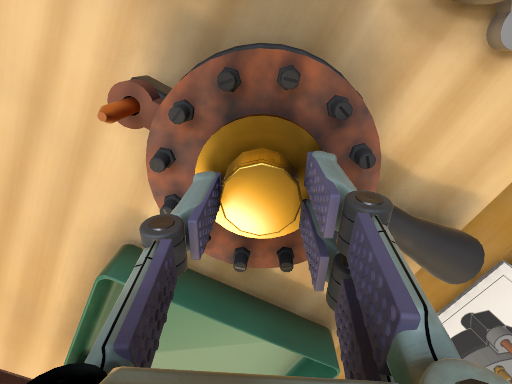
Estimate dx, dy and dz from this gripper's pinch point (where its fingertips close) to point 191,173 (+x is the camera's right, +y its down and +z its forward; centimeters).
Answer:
(-3.9, -1.7, 2.6)

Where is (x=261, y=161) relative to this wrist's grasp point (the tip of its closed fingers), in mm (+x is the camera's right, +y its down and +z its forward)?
(0, -20, -7)

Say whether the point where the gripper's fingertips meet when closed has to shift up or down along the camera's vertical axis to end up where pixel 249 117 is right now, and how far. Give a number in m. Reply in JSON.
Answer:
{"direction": "up", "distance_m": 0.043}

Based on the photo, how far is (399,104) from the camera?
19.3 cm

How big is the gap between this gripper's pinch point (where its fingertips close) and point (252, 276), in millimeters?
156

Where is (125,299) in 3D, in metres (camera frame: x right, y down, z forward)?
(-0.032, 0.026, 0.068)

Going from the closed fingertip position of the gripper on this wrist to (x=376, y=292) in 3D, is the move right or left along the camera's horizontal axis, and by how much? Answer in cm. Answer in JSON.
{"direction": "right", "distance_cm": 2.4}

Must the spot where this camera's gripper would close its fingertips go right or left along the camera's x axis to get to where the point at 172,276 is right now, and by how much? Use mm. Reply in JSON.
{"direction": "left", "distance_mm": 30}

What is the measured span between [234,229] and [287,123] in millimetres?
68

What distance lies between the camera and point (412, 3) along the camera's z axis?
0.167 meters

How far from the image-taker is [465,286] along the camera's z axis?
27.8 cm

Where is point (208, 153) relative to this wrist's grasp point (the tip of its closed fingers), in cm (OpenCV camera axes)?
(-2.7, -2.7, 1.3)

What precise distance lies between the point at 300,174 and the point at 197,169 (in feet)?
0.179

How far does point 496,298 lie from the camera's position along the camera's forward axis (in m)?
0.257

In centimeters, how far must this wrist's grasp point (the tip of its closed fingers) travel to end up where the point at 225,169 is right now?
3.1

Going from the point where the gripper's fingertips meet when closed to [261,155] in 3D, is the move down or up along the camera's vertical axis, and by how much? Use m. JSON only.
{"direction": "up", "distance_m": 0.024}

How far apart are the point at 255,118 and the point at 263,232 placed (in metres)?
0.056

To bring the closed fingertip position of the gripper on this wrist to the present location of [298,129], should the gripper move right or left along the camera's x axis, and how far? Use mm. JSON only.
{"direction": "right", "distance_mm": 18}

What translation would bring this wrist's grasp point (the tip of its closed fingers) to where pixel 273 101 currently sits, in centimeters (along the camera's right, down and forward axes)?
(0.6, -5.1, 0.8)

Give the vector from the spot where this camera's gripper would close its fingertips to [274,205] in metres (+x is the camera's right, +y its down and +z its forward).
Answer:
(0.006, 0.000, 0.002)
